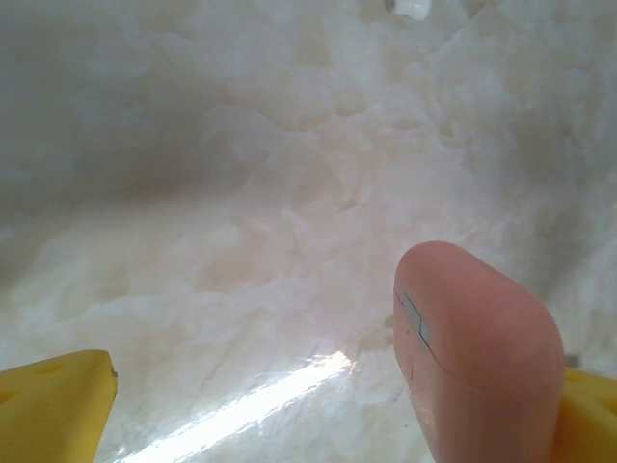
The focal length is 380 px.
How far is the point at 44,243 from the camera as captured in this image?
0.121 metres

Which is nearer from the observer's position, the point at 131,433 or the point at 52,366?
the point at 52,366

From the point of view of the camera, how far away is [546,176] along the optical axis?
11.34 inches

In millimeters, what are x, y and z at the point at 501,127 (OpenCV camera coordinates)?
(135, -72, 254)

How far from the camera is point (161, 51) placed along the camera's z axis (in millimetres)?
138

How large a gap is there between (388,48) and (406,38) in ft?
0.050

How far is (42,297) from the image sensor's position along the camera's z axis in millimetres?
122

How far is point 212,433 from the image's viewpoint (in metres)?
0.154

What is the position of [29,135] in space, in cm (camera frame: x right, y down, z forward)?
(-8.6, -3.1, 11.8)

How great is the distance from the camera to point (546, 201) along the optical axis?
28.9 centimetres

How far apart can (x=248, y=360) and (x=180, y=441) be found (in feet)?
0.130

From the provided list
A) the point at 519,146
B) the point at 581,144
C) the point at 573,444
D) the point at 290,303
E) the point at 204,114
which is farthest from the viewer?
the point at 581,144

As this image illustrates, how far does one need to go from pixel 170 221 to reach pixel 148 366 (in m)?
0.054

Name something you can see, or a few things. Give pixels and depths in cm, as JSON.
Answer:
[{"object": "pink case", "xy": [477, 357], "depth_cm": 6.8}]

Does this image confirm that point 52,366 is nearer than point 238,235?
Yes

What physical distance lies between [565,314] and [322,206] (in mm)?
263

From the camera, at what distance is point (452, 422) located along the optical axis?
74mm

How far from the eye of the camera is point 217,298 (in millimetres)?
153
